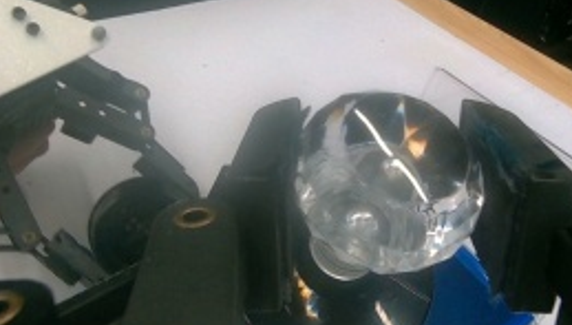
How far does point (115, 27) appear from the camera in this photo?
19.45 inches

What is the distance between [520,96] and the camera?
0.431 meters

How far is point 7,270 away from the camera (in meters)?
0.294

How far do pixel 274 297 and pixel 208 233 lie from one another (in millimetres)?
21

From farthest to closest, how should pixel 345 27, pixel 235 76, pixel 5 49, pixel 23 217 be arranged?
pixel 345 27 → pixel 235 76 → pixel 23 217 → pixel 5 49

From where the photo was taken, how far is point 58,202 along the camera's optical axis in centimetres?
33.0

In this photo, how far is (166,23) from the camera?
50.3 cm

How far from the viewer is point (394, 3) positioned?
1.847 ft

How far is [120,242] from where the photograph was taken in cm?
24.5

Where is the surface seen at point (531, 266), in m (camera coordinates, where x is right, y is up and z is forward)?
(0.041, -0.018, 0.078)

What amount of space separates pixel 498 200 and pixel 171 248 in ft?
0.182

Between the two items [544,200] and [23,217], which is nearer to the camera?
[544,200]

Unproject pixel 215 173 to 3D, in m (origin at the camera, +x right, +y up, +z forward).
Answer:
(-0.049, -0.007, 0.350)

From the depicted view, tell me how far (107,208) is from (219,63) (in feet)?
0.783

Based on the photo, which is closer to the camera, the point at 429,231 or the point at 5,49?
the point at 429,231

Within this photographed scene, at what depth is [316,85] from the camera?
17.02 inches

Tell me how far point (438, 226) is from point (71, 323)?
0.059m

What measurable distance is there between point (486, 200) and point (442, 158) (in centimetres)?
1.1

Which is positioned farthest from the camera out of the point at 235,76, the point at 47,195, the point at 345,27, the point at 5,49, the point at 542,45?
the point at 542,45

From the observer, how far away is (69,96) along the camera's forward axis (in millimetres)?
248

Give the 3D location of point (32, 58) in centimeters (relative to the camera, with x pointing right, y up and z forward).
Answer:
(-9.4, 3.9, 18.7)

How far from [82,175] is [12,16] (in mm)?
181

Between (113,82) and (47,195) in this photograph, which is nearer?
(113,82)
